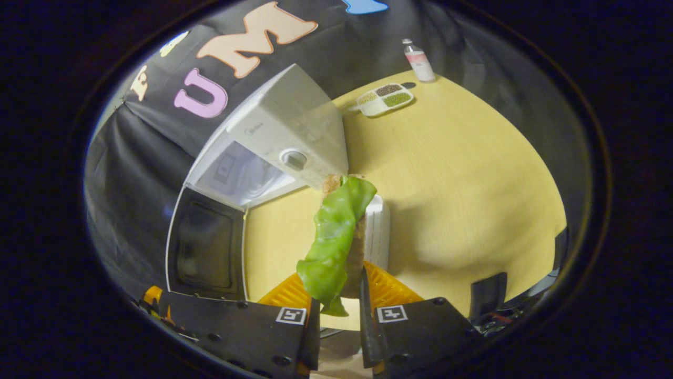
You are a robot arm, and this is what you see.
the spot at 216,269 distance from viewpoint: 359 mm
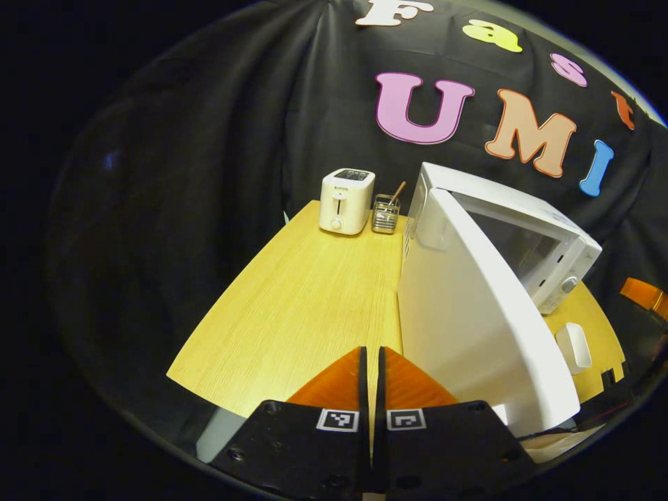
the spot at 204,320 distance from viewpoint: 336 mm
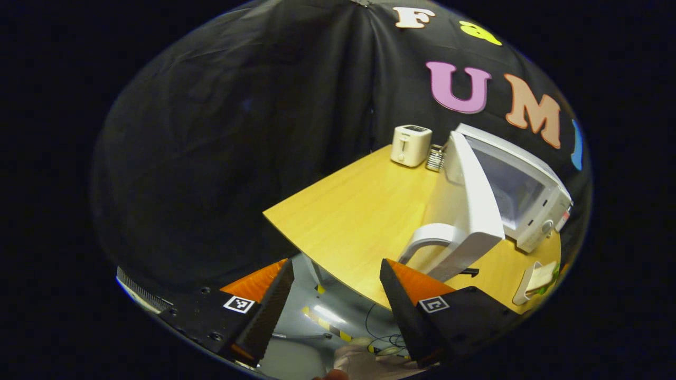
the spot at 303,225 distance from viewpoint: 395 mm
